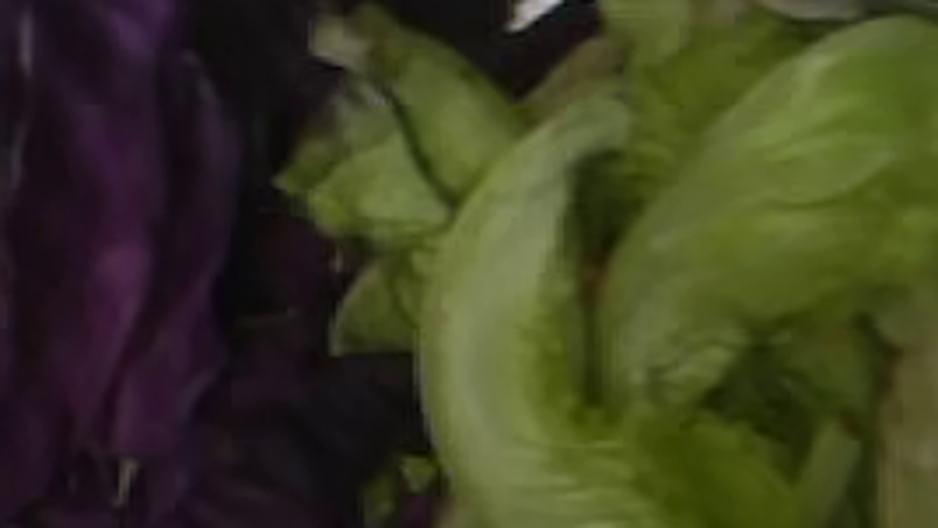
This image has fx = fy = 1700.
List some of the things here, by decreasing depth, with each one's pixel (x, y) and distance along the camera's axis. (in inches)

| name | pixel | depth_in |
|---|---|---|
| green lettuce leaf | [379, 309] | 10.1 |
| green lettuce leaf | [593, 64] | 9.9 |
| green lettuce leaf | [358, 176] | 9.5 |
| green lettuce leaf | [803, 379] | 9.5 |
| green lettuce leaf | [456, 120] | 9.4 |

